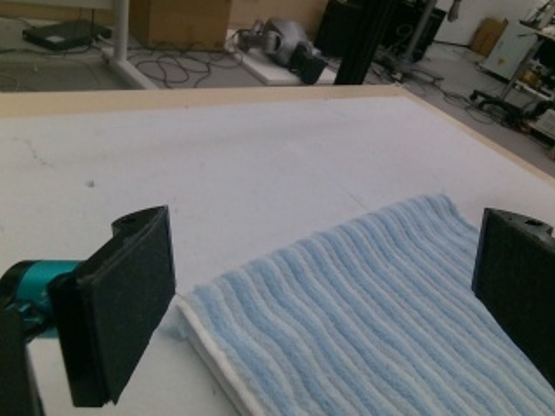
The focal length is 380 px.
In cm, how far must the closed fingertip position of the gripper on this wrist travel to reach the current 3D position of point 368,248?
17.3

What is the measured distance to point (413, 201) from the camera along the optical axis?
0.344 meters

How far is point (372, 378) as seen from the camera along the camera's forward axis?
0.641 ft

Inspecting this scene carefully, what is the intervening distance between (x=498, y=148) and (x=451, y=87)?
3.303m

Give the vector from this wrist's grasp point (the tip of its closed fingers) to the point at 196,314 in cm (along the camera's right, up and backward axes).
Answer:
(-5.4, -4.8, -8.5)

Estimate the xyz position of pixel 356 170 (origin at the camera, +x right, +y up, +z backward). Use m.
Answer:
(0.078, 0.037, -0.368)

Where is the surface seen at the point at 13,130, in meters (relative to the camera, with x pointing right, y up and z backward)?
(-0.189, 0.055, -0.272)

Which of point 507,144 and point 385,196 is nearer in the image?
point 385,196

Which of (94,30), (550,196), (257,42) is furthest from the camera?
(257,42)

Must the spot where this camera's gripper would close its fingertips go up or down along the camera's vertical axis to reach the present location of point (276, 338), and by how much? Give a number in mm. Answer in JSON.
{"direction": "down", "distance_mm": 61}

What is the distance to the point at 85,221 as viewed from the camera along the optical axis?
22.6cm

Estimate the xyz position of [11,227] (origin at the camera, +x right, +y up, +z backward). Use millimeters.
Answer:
(-145, -11, -207)

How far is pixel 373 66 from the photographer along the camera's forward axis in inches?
128.63

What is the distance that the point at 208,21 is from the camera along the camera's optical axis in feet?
7.562

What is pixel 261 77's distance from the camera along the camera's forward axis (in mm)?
2264

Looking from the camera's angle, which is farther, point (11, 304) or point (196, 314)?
point (196, 314)

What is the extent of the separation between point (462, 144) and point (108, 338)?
1.788 ft

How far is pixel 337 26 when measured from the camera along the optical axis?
2.841 meters

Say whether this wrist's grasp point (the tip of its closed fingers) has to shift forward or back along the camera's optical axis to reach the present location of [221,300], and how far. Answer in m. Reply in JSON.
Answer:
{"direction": "forward", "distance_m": 0.092}

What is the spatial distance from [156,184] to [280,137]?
0.150 metres

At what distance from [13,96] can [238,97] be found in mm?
209

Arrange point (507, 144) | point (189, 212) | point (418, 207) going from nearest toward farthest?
point (189, 212)
point (418, 207)
point (507, 144)

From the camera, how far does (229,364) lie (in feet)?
0.586

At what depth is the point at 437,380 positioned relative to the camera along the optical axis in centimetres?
20.5

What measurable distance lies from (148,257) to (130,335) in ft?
0.054

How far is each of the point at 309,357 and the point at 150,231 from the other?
14.0 cm

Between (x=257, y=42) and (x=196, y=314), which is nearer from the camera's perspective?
(x=196, y=314)
